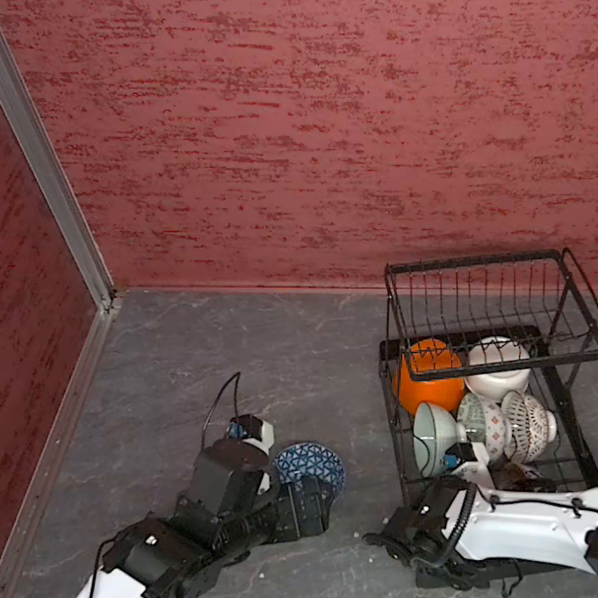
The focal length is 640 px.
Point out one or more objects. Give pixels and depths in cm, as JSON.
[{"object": "orange square bowl", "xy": [449, 395], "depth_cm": 100.3}, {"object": "white lattice patterned bowl", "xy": [529, 424], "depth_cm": 92.2}, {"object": "black wire dish rack", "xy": [449, 321], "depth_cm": 92.7}]
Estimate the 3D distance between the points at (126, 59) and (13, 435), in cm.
59.0
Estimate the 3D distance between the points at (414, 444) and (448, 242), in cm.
40.1
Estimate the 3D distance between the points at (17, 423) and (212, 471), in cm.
58.2
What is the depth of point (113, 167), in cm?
106.1
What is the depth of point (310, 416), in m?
1.057
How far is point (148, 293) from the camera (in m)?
1.238
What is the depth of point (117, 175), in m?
1.075
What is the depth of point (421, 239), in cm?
117.1
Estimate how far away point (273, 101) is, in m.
0.960
